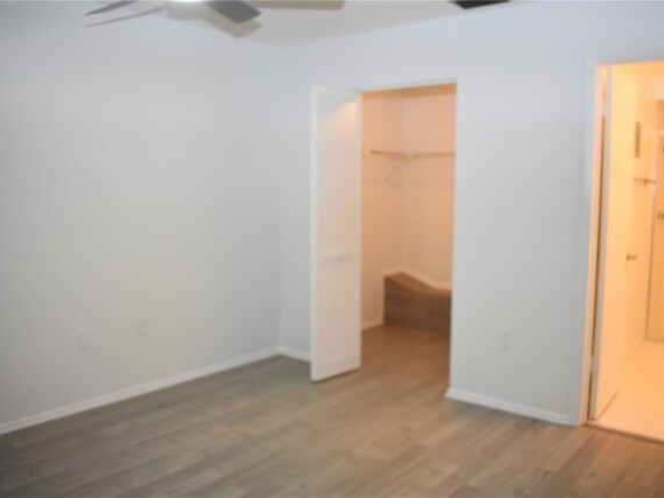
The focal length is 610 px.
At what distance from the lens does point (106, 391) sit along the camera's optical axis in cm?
389

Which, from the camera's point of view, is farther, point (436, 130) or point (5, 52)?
point (436, 130)

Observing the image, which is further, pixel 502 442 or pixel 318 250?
pixel 318 250

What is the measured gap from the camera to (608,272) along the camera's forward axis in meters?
3.56

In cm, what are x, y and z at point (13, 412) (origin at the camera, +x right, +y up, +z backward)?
(-180, -92, -346)

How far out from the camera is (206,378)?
440 centimetres

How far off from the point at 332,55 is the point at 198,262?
71.6 inches

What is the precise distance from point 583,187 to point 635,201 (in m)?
1.15

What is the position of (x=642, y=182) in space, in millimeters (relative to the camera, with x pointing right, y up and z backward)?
(2266, 482, -4375)

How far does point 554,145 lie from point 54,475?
3.16 meters

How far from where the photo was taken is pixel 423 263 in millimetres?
6251

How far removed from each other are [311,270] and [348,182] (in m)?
0.71

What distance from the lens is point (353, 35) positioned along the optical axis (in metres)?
4.35

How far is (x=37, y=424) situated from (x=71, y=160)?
5.09ft

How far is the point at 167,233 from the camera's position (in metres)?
4.17

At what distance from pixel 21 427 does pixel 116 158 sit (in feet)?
5.49

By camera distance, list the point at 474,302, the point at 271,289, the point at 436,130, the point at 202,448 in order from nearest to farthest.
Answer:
the point at 202,448 < the point at 474,302 < the point at 271,289 < the point at 436,130

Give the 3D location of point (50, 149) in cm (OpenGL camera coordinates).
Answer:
(-162, 57, -352)

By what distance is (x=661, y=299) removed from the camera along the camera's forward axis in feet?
15.0

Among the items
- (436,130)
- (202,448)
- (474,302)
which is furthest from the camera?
(436,130)

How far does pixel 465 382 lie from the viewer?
12.9ft

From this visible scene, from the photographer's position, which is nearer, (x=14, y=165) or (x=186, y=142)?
(x=14, y=165)

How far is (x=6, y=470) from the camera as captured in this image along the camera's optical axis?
2.98m
